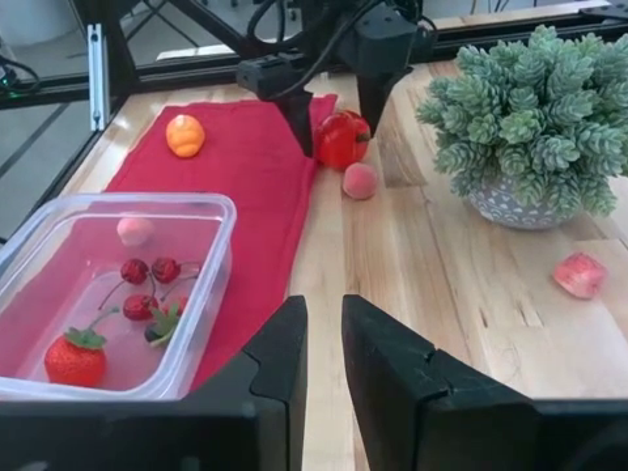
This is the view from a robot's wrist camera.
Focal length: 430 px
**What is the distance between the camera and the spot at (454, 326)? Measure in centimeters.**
around 30 cm

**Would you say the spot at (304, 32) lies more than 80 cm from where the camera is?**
no

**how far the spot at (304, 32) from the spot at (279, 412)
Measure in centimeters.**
around 37 cm

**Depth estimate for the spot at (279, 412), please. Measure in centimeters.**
around 5 cm

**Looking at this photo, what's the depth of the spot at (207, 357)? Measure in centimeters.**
around 29 cm

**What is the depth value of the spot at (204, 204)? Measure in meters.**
around 0.31 m

